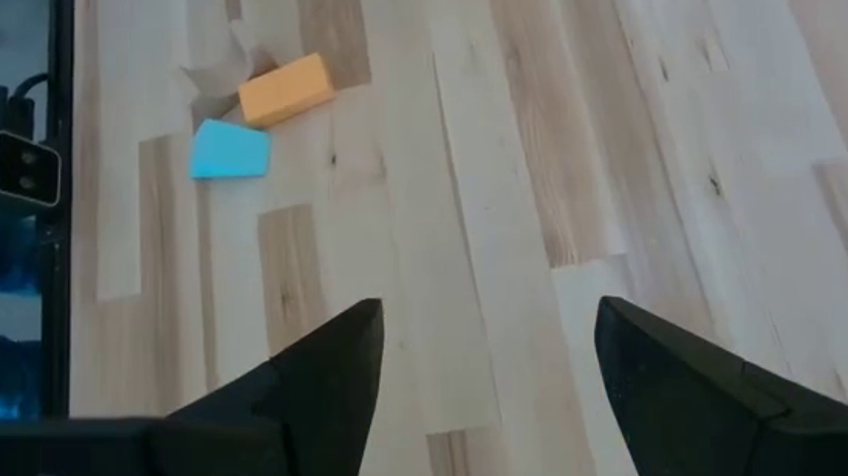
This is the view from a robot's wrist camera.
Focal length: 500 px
Q: The orange block at column 294, row 87 within 5 inches of the fingers' ends?
A: No.
Q: Find the left/right offset of the light blue block at column 229, row 155 relative to the tips of the gripper. Roughly is fine. Use a full sentence.
A: The lateral offset of the light blue block at column 229, row 155 from the gripper fingertips is 6 inches left.
Q: Compute the depth of the light blue block at column 229, row 155 in camera coordinates. Roughly is fine. Use a full sentence.
A: Relative to the camera, the light blue block at column 229, row 155 sits at a depth of 13 inches.
